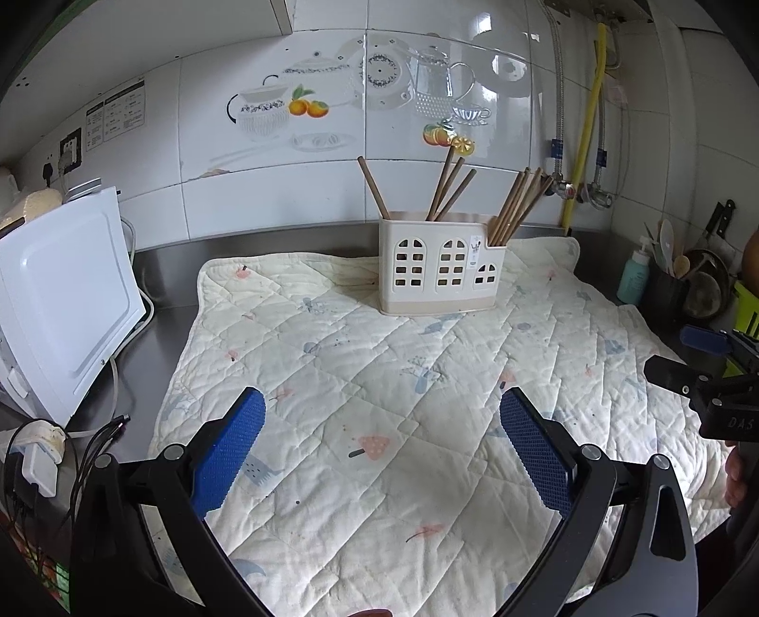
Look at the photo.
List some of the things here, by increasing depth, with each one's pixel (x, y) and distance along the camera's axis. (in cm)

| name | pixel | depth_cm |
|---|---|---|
| white quilted mat | [382, 470] | 21.6 |
| wooden chopstick | [526, 199] | 34.5 |
| wooden chopstick | [506, 212] | 35.4 |
| white utensil holder | [447, 265] | 40.5 |
| yellow gas hose | [578, 169] | 47.9 |

